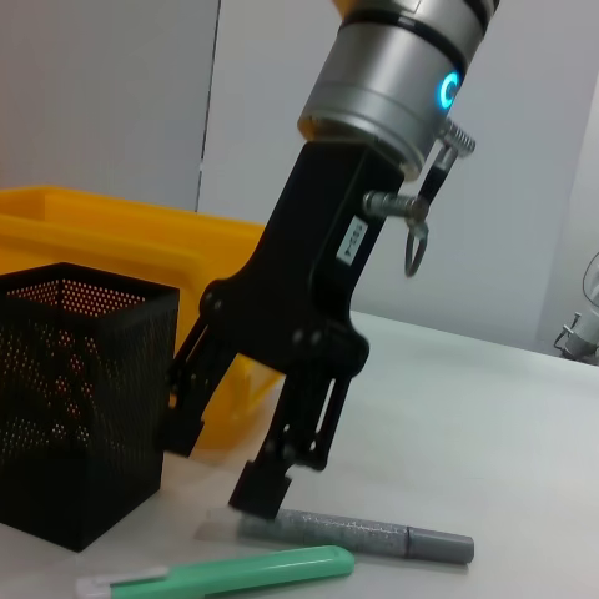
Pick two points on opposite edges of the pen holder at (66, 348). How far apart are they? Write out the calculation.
Physical span ≈ 13.5 cm
Edge pixels: (46, 538), (73, 266)
Apparent span = √((73 - 46)² + (538 - 266)²) = 273 px
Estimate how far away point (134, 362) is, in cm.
34.7
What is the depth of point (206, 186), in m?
0.892
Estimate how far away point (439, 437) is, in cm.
52.5
